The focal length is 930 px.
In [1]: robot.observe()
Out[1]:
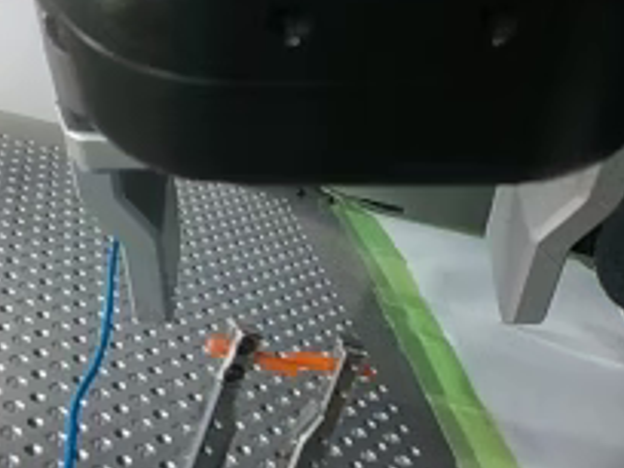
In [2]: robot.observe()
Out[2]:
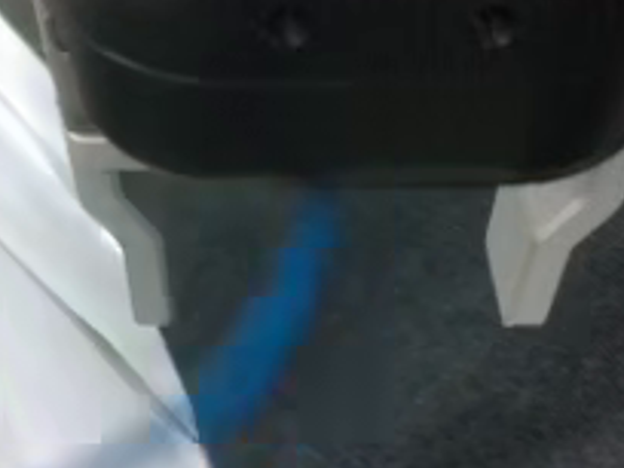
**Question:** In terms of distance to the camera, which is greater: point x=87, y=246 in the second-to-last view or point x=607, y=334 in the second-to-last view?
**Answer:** point x=607, y=334 in the second-to-last view

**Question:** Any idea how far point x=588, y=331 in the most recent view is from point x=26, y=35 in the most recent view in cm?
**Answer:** 60.5

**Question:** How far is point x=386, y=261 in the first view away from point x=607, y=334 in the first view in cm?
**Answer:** 22.1

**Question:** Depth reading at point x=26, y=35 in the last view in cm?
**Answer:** 91.0

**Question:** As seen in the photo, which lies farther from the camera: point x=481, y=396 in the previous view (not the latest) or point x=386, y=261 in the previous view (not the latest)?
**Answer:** point x=386, y=261 in the previous view (not the latest)

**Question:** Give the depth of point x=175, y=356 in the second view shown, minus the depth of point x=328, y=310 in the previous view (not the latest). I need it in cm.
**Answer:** 10.1

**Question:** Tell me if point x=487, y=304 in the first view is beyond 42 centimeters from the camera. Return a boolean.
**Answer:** true

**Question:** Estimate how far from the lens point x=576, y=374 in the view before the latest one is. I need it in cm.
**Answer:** 69.8

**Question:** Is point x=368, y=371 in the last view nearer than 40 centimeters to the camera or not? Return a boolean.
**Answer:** false

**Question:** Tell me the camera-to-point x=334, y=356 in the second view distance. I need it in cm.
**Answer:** 70.0

